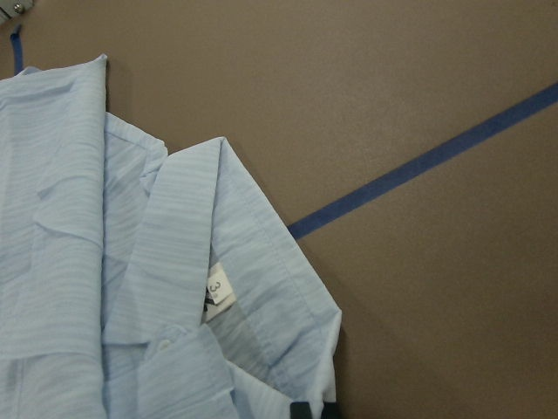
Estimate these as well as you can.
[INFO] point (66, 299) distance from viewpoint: 22.9 cm
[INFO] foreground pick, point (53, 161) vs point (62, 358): point (62, 358)
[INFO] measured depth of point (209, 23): 32.6 cm
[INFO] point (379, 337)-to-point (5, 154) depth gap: 13.3 cm
